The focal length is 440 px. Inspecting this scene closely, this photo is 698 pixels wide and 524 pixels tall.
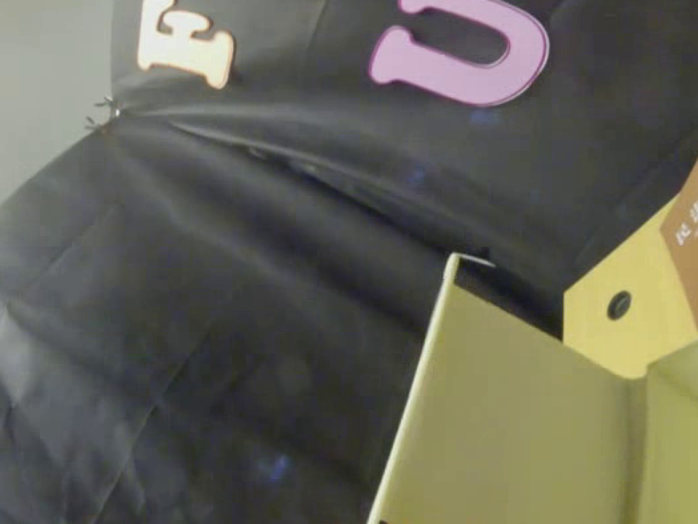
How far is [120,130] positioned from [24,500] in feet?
3.905

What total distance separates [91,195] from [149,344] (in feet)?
1.758

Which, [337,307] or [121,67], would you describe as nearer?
[337,307]

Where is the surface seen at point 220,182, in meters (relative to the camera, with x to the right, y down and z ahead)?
(-0.328, -0.249, 1.091)

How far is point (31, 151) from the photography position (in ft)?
3.932

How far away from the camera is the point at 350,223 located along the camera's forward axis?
1052mm

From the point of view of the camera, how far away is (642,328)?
0.565m

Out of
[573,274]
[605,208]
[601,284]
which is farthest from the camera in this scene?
[573,274]

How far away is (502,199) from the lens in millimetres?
999

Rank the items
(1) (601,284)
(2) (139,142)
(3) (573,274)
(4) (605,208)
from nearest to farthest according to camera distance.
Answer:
1. (1) (601,284)
2. (4) (605,208)
3. (3) (573,274)
4. (2) (139,142)

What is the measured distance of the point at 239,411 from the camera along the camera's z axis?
68.7 cm

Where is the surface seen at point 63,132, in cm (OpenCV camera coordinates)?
(-99.1, -59.7, 125.2)

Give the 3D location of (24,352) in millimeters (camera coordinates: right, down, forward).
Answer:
(-624, 151, 655)

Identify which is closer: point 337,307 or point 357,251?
point 337,307

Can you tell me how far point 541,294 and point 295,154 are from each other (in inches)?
30.47

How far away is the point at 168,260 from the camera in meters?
0.880

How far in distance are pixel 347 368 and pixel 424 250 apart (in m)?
0.402

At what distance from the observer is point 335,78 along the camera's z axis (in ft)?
3.233

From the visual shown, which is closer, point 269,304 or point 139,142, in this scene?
point 269,304

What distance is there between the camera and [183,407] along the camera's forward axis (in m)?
0.667

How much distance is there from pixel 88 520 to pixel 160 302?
0.484 metres

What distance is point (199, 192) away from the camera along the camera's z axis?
1.048m

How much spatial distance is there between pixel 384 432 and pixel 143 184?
893mm
